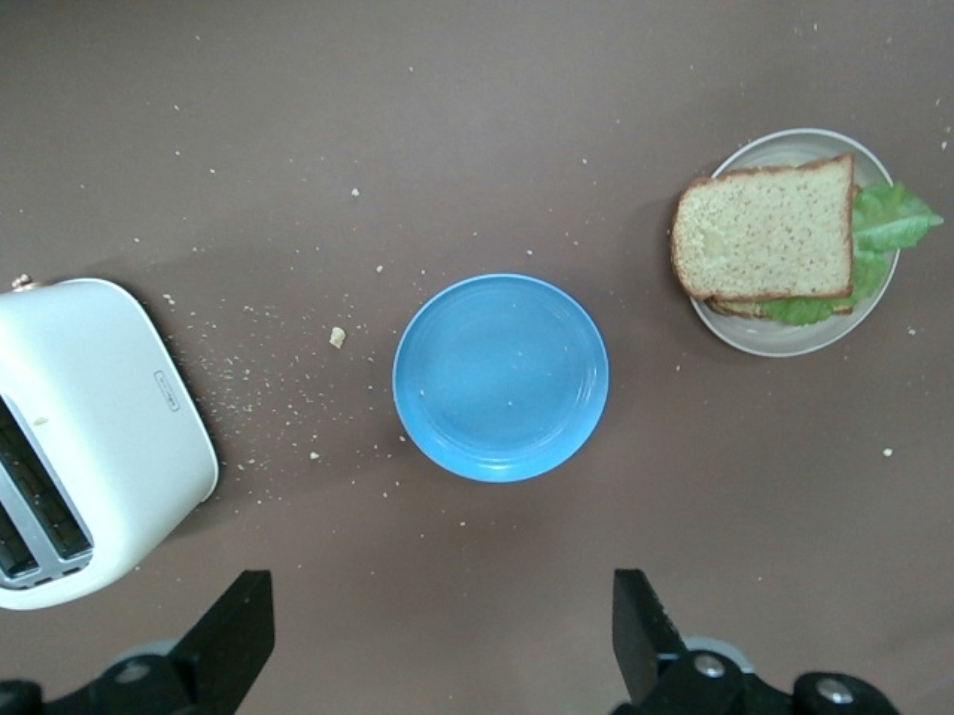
Input: Suppose the image is mirrored top-to-bottom; is the bread at column 760, row 234 then positioned lower in it than the toaster at column 108, row 455?
Output: yes
Input: Is this statement false or true: the toaster at column 108, row 455 is not to the left of the bread at column 760, row 234?
Output: false
Input: Name the side of the bread at column 760, row 234 where the toaster at column 108, row 455 is, right or left.
Output: left
